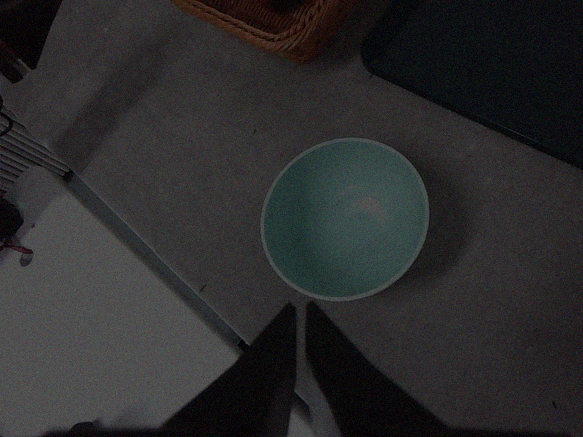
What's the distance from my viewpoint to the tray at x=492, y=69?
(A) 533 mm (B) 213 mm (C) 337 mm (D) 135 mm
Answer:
(C)
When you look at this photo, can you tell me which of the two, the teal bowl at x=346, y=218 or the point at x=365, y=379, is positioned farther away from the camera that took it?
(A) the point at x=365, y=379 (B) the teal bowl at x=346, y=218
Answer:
(B)
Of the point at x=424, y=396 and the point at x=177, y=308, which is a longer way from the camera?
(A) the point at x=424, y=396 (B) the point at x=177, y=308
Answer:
(B)
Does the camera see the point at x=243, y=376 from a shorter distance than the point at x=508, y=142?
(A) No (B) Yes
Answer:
(B)
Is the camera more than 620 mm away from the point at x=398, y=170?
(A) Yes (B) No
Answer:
(B)
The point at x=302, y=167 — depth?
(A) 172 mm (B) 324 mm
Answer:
(B)
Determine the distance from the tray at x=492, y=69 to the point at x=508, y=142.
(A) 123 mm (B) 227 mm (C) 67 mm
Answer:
(C)
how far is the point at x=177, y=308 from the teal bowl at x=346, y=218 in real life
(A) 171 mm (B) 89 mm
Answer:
(A)
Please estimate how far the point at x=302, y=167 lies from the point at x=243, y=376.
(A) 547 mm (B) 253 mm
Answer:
(B)
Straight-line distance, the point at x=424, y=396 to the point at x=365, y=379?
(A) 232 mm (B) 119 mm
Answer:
(A)
